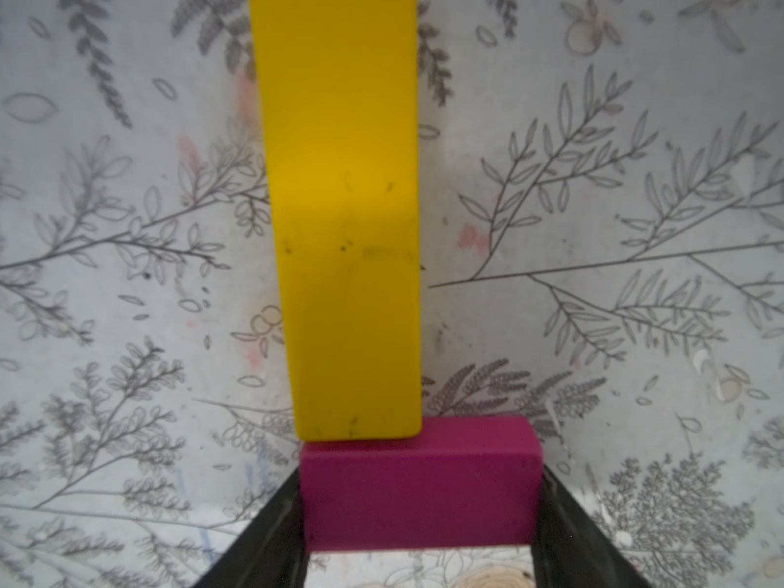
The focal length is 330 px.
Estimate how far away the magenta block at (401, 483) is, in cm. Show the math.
Actual size ~ 6.0 cm
Opposite edges: (300, 486), (541, 479)
Size in pixels = sqrt((541 - 300)**2 + (486 - 479)**2) = 241 px
Depth = focal length * actual size / size in pixels = 330 * 6.0 / 241 = 8.2 cm
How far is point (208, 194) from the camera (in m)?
0.078
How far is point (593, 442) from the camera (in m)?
0.099
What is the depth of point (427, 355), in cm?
9.0
